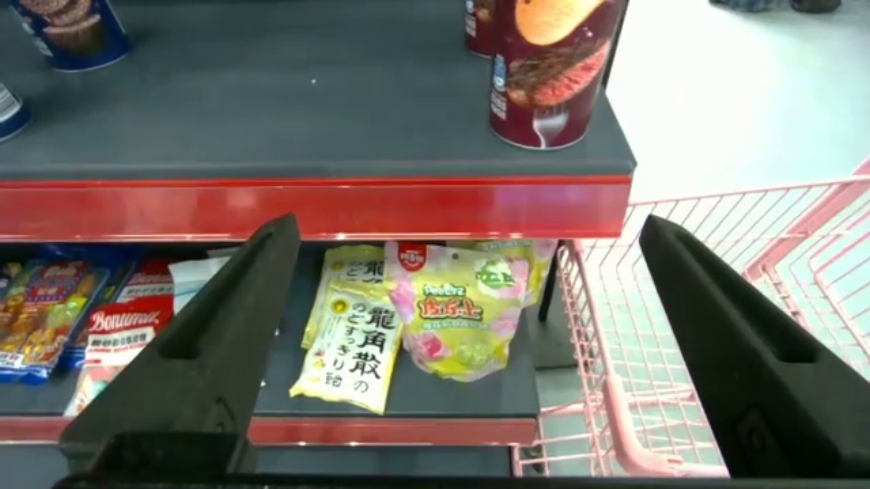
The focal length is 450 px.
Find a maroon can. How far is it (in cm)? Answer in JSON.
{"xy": [553, 35], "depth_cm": 22.8}
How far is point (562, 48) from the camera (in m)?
0.231
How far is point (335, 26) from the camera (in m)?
0.428
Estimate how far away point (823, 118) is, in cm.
194.2
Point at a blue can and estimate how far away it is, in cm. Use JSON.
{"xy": [74, 27], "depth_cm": 35.4}
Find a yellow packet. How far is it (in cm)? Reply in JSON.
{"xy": [348, 364], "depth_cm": 60.9}
